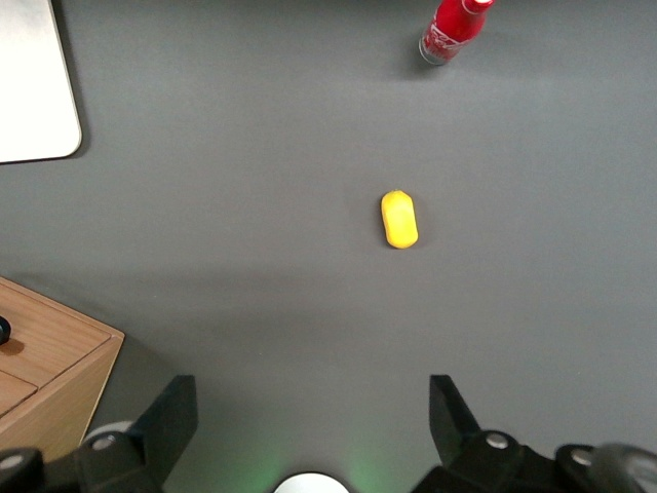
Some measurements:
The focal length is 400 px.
pixel of the small yellow lemon: <398, 220>
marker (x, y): Marker not visible
lens-to-pixel <422, 84> distance (cm): 53.5
slim red coke bottle pixel: <454, 28>
viewer distance to pixel <177, 432> (cm): 12.5
